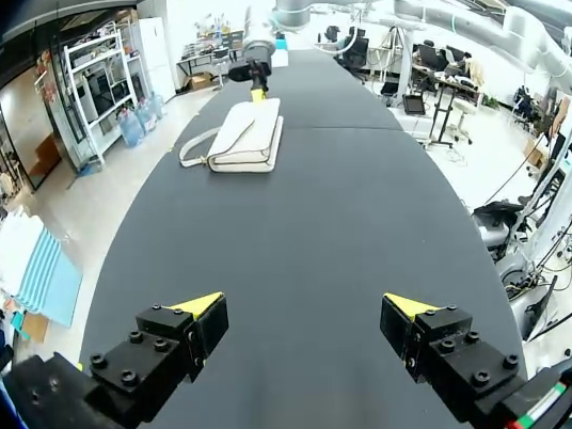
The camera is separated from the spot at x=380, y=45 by 3.75m.
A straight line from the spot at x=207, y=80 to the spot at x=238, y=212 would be 5.36m long.
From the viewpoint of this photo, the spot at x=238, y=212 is 0.38m away.
